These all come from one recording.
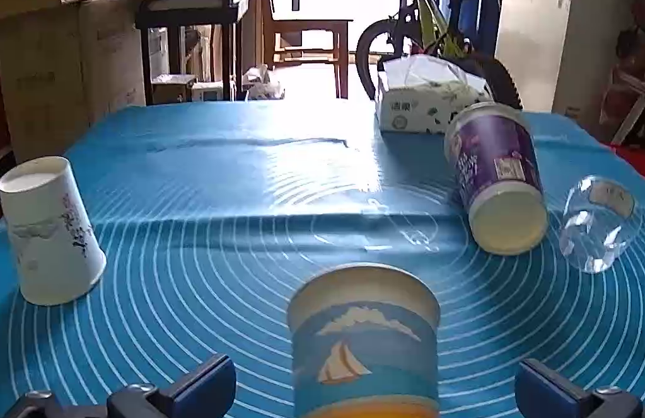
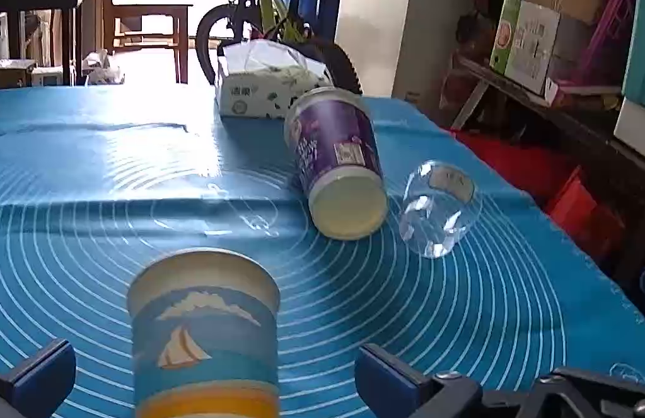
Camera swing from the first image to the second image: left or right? right
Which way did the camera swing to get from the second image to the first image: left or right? left
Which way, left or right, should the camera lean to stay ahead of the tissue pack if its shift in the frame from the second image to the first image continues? right
